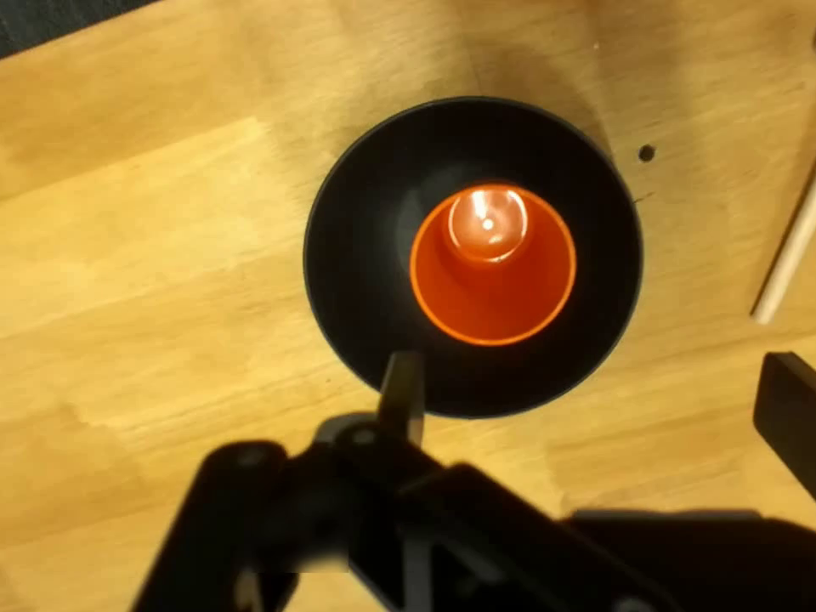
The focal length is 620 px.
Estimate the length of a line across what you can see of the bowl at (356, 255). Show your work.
Physical span ≈ 17.5 cm
Edges: (320, 188), (627, 324)
Apparent span = √((627 − 320)² + (324 − 188)²) = 336 px
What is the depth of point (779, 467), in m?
0.458
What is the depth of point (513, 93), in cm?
35.7
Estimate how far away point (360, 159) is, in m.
0.312
